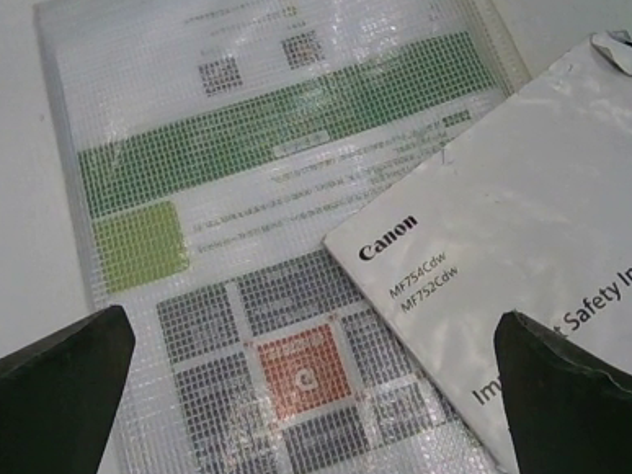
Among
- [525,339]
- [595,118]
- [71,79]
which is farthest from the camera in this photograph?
[71,79]

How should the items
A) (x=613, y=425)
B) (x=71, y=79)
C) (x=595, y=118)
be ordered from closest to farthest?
(x=613, y=425), (x=595, y=118), (x=71, y=79)

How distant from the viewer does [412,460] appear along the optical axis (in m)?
0.256

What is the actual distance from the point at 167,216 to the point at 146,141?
0.044 m

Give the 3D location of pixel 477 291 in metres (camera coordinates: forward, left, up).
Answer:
(0.270, -0.069, -0.023)

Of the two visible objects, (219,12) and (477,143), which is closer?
(477,143)

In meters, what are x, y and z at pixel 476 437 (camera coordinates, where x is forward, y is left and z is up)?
(0.253, -0.065, -0.081)

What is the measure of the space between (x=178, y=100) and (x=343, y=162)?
0.305 ft

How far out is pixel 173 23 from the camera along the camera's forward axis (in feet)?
1.154

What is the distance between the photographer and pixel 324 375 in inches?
10.74

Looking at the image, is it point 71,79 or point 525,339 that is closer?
point 525,339

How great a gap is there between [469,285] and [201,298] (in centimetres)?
11.9

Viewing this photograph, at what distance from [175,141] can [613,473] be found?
27.2 cm

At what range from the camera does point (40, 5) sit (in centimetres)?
36.7

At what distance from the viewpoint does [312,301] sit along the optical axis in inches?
11.26

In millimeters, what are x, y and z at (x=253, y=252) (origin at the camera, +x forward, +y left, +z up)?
(297, 28, -7)

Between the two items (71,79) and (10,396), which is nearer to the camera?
(10,396)

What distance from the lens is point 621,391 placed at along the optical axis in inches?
3.69

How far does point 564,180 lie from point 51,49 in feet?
0.904

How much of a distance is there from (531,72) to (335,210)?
126 millimetres

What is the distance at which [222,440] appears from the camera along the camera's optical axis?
26.6 cm

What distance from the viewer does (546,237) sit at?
0.899 feet

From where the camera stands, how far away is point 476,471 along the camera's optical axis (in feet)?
0.826
